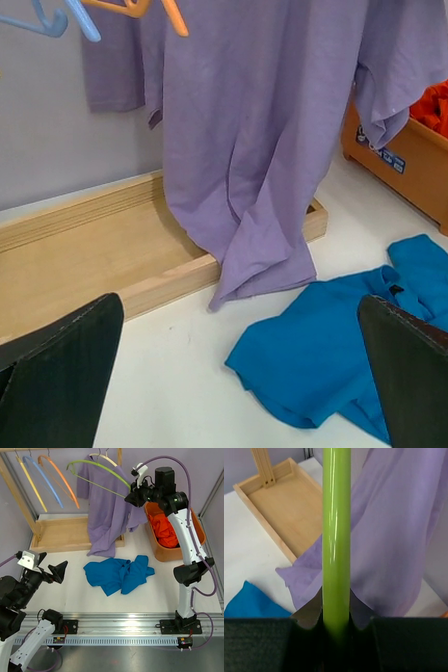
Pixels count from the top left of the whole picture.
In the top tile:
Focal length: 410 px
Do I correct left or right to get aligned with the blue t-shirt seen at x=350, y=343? right
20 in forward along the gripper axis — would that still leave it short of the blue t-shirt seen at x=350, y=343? no
